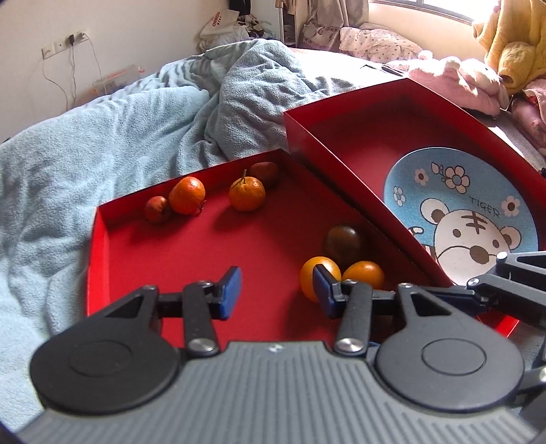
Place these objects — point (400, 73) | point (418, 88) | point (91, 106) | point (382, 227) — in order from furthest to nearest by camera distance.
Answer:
point (400, 73) → point (91, 106) → point (418, 88) → point (382, 227)

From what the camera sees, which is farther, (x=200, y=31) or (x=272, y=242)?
(x=200, y=31)

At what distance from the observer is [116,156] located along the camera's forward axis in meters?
0.333

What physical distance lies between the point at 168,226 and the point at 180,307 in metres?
0.188

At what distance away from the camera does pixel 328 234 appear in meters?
0.208

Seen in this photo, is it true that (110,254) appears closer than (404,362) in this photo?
No

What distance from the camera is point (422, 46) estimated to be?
1415 millimetres

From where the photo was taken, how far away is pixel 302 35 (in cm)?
175.5

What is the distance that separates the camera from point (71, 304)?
6.67 inches

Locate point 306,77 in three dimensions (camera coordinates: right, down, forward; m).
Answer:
(0.062, -0.276, 0.470)

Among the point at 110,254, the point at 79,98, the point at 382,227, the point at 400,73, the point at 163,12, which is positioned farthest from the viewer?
the point at 163,12

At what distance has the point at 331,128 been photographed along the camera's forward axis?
0.332 meters

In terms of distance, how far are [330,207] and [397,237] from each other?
0.085 metres

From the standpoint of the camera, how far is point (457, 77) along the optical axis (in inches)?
21.36

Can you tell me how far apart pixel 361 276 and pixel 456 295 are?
74 mm

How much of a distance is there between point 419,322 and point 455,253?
207 mm

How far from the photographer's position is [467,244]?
21.5cm

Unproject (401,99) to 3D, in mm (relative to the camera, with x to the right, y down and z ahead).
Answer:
(203, -182, 350)

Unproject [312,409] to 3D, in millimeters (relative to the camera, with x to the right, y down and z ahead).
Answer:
(7, 38, 37)

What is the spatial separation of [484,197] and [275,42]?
0.504 metres

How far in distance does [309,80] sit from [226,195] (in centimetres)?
29.0

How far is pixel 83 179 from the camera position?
26.0 centimetres

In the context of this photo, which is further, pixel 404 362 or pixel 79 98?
pixel 79 98
